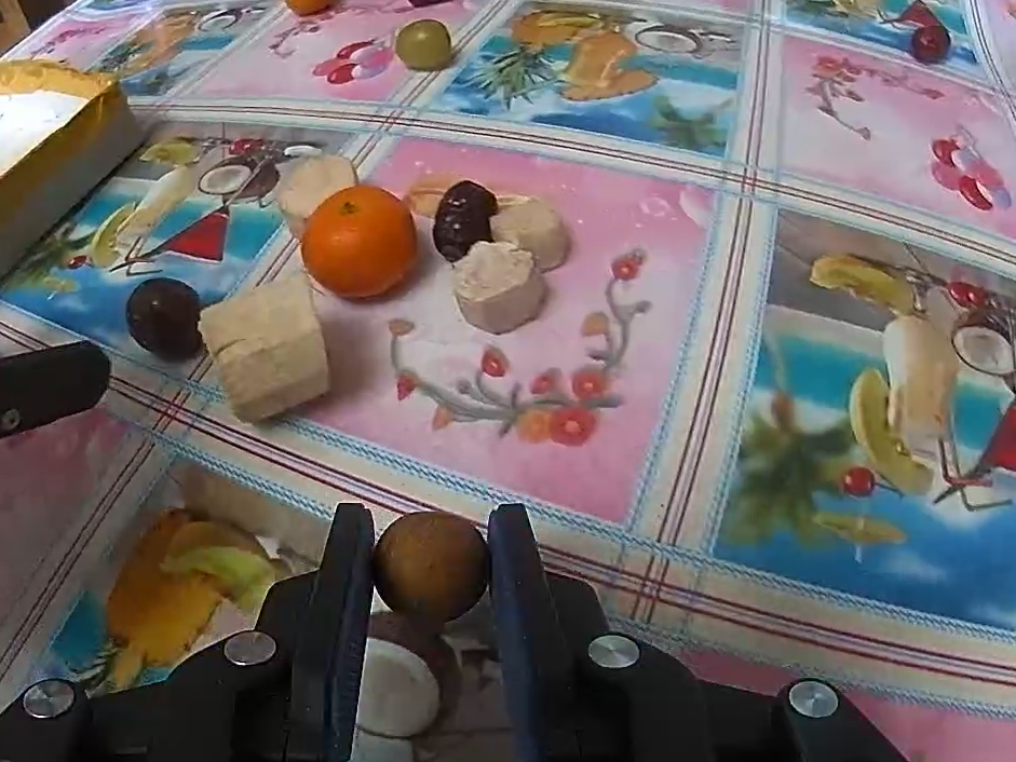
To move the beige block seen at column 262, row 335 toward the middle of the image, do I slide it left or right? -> Right.
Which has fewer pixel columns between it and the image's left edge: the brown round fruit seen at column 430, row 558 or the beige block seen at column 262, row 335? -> The beige block.
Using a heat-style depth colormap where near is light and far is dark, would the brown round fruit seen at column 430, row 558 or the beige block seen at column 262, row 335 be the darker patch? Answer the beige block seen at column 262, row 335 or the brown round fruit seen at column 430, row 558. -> The beige block.
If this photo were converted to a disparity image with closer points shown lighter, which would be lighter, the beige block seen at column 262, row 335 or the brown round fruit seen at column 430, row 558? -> The brown round fruit.
